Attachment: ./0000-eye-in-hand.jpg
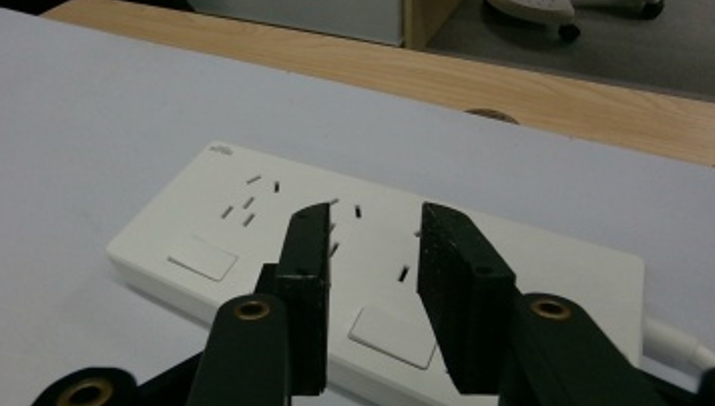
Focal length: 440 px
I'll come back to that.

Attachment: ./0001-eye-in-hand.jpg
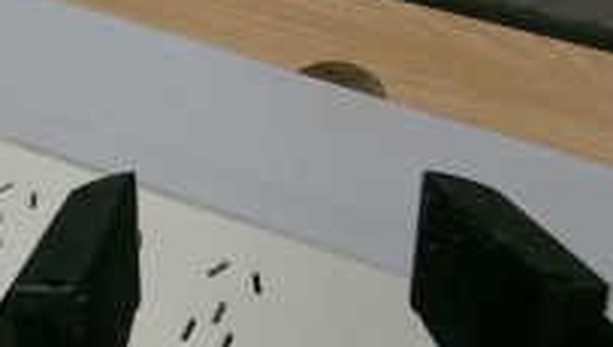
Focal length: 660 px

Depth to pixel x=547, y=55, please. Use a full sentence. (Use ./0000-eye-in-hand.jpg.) Pixel x=547, y=55 has a depth from the camera of 150.2 cm.
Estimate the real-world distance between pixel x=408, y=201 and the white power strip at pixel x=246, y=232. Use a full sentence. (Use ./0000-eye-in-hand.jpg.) Going straight from pixel x=408, y=201 to the white power strip at pixel x=246, y=232 covers 7.4 cm.
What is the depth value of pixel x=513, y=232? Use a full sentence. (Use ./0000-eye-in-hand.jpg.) The camera depth at pixel x=513, y=232 is 18.3 cm.
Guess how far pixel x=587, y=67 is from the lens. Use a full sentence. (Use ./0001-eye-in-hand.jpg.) The distance from the camera to pixel x=587, y=67 is 34.9 cm.
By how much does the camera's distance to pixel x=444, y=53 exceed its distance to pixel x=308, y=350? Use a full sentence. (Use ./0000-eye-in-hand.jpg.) The extra depth of pixel x=444, y=53 over pixel x=308, y=350 is 148.7 cm.
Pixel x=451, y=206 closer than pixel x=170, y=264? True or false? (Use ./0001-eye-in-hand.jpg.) true
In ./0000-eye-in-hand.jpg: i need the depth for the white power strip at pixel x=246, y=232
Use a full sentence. From the lens, the white power strip at pixel x=246, y=232 is about 19.3 cm away.
